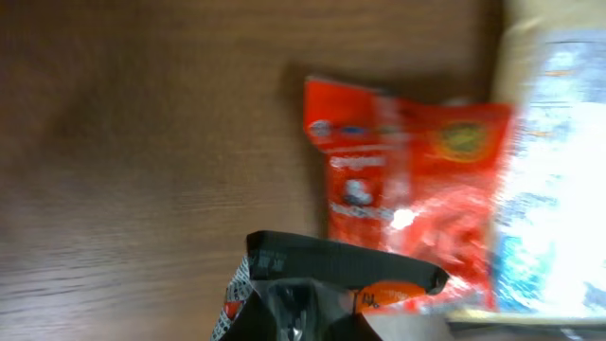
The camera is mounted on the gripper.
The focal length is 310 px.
Question: Looking at this photo, would you say the spot at pixel (x=38, y=235) is nearer to the camera than the spot at pixel (x=284, y=266)? Reply YES or NO.
Answer: NO

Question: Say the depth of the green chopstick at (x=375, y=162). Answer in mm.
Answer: no green chopstick in view

Question: Find a red packet and give the pixel.
Answer: (x=418, y=180)

